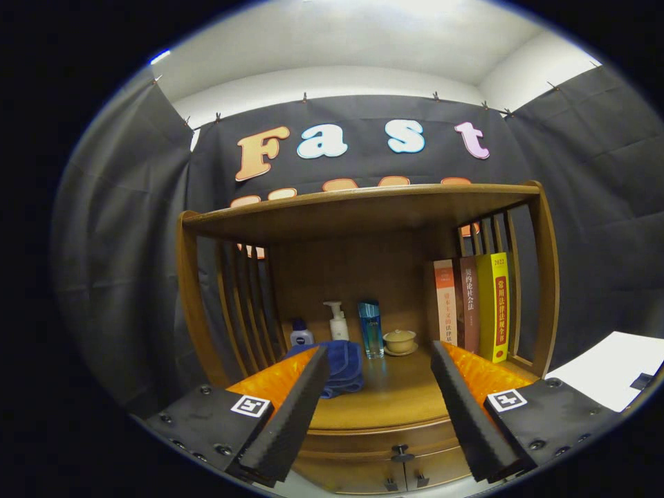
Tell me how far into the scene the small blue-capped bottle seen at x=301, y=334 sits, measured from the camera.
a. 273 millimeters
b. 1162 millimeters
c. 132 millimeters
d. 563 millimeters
d.

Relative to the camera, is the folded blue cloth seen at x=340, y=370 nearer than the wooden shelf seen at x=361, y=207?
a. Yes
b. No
b.

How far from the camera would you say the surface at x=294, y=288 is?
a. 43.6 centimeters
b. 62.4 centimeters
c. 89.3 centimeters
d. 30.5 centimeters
b.

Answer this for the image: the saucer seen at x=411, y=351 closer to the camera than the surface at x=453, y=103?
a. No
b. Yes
b.

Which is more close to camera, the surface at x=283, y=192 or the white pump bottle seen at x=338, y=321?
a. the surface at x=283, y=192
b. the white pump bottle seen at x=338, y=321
b.

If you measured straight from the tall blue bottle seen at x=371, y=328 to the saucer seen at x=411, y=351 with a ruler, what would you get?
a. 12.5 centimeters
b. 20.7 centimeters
a.

